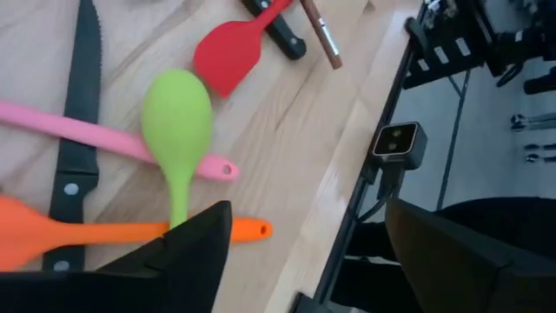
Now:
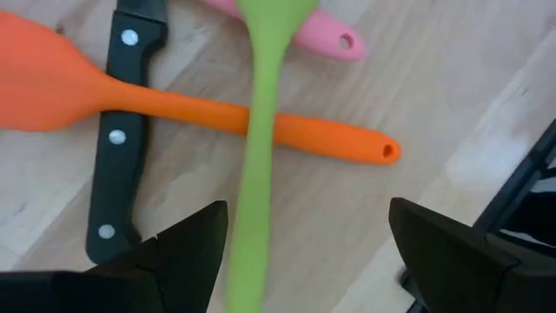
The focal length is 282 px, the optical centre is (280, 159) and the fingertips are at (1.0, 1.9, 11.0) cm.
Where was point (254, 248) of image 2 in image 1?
out of view
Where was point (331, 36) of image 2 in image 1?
[217, 167]
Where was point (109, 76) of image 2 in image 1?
[53, 220]
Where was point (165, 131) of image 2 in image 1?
[97, 252]
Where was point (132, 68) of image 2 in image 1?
[73, 210]
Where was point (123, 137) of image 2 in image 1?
[67, 265]
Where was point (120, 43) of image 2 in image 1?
[63, 194]
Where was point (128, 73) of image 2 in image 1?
[69, 215]
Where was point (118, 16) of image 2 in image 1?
[60, 174]
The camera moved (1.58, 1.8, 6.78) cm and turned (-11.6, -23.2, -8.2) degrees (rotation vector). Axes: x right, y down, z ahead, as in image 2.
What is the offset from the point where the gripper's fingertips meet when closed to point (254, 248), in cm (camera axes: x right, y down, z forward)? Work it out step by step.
Same point in image 1: out of view, so can't triangulate
Depth by eye ≈ 12.0 cm
Right of the camera = (x − centre x) × depth ÷ focal length = (254 − 280) × 12.0 ÷ 282 = -1.1 cm
Down from the camera = (y − centre y) × depth ÷ focal length = (248 − 159) × 12.0 ÷ 282 = 3.8 cm
From the fingertips = (right, down, depth) − fingertips = (-1.1, 3.8, 12.0) − (1.0, 1.9, 11.0) = (-2.1, 1.9, 1.0) cm
Would the fingertips close on that exact spot? no
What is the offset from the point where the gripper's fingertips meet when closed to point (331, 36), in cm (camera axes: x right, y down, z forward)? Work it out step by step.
Same point in image 1: (217, 167)
Lens distortion: small
With the camera's turn undone = (217, 167) rotated by (11.6, 23.2, 8.2) degrees = (336, 108)
Disparity in y = 108 − 36 = 72 px
Pixels from centre = 108 − 159 = -51 px
Depth = (focal length × move down − pixels from centre × move ahead) ÷ disparity = (282 × 1.8 − (-51) × 6.78) ÷ 72 = (507.6 − (-345.78)) ÷ 72 = 853.38 ÷ 72 = 11.9 cm
Right of the camera = (x − centre x) × depth ÷ focal length = (331 − 280) × 11.9 ÷ 282 = 2.2 cm
Down from the camera = (y − centre y) × depth ÷ focal length = (36 − 159) × 11.9 ÷ 282 = -5.2 cm
From the fingertips = (right, down, depth) − fingertips = (2.2, -5.2, 11.9) − (1.0, 1.9, 11.0) = (1.2, -7.1, 0.9) cm
Would the fingertips close on that exact spot? no
